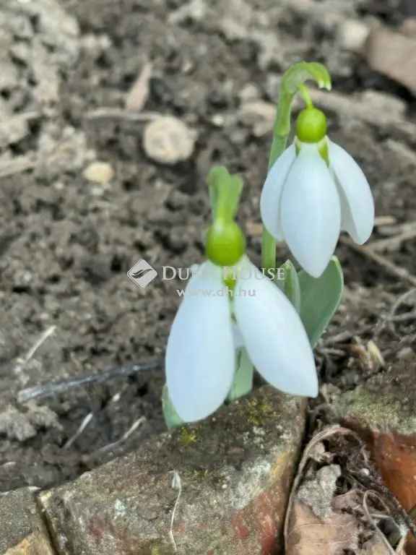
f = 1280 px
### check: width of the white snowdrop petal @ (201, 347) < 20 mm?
Yes.

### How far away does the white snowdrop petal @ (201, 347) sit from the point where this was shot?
Around 185 mm.

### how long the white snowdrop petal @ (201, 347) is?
Around 23 mm.

